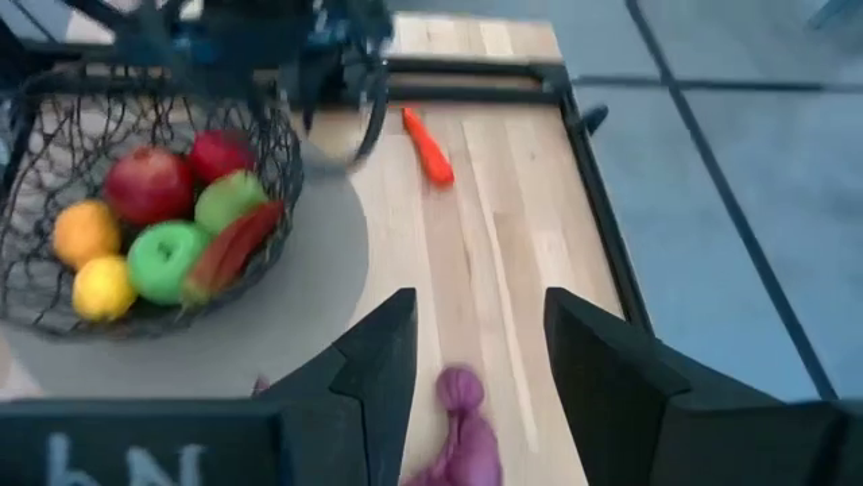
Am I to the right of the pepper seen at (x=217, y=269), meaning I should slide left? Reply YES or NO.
YES

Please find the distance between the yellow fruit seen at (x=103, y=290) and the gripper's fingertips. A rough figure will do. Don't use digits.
forty-two centimetres

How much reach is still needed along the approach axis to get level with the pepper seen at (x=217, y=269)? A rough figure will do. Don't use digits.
twenty-six centimetres

